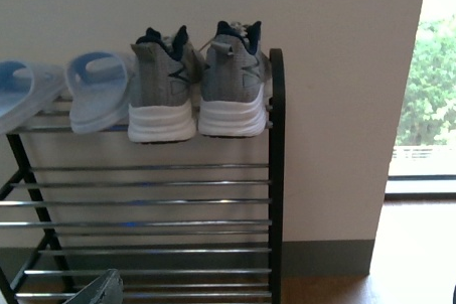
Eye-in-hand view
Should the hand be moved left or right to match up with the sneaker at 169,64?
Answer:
Left.
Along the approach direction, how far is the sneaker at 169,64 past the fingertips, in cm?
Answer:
39 cm.
